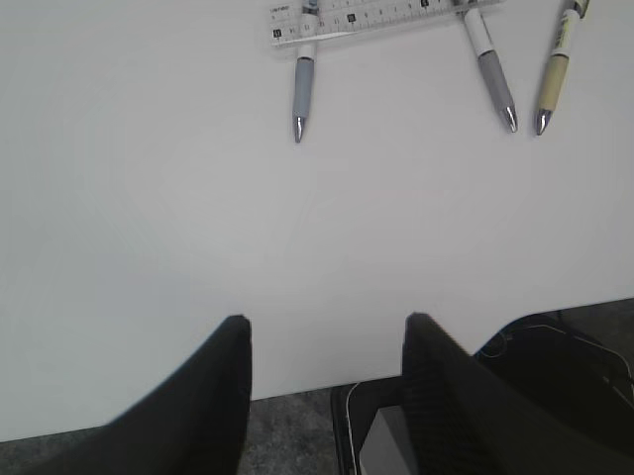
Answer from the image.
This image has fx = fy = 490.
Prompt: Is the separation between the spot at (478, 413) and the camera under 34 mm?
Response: no

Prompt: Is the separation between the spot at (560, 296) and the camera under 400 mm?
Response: yes

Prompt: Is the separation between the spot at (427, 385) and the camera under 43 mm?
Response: no

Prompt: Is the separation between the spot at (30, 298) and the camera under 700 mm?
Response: yes

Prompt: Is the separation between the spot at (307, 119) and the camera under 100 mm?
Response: no

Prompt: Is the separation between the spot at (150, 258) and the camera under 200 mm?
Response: no

